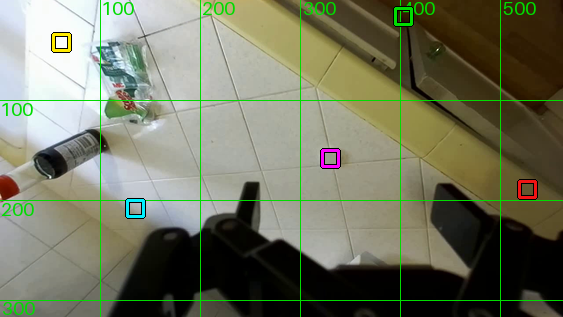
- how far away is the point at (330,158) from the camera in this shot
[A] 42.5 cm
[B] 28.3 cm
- A
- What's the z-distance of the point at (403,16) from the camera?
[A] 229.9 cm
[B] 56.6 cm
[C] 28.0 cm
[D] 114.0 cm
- D
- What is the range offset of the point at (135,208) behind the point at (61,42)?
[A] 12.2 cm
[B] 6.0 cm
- A
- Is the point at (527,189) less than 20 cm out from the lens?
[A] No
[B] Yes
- A
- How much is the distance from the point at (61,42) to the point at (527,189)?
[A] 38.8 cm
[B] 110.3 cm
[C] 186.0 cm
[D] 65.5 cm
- D
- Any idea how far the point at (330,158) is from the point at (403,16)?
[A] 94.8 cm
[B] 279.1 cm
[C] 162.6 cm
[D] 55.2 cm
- A
